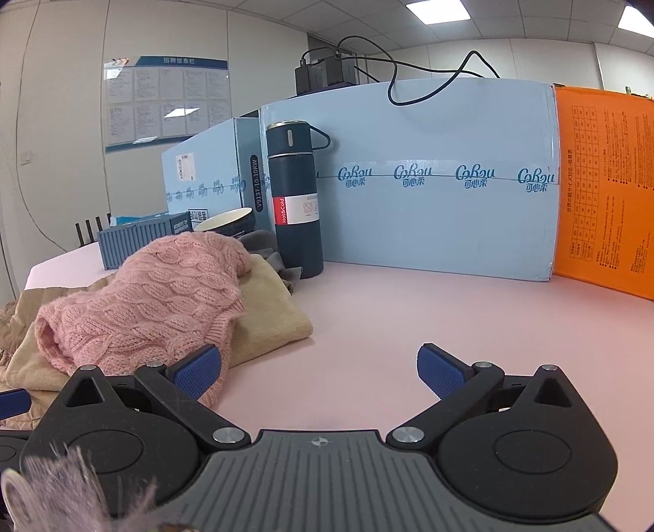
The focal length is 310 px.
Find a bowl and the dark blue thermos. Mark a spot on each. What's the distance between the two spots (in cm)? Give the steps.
Bowl: pixel (224, 223), depth ≈ 51.7 cm
Dark blue thermos: pixel (294, 197), depth ≈ 40.4 cm
Difference across the image ≈ 13.5 cm
Depth difference = 51.7 − 40.4 = 11.3 cm
Total distance = √(difference across the image² + depth difference²) = √(13.5² + 11.3²) = 17.6 cm
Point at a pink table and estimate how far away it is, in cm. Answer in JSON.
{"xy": [429, 311], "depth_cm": 32.0}
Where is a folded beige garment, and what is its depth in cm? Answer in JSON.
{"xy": [269, 315], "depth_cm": 28.3}
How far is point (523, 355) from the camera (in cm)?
22.7
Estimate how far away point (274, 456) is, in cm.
5.1
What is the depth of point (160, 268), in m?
0.247
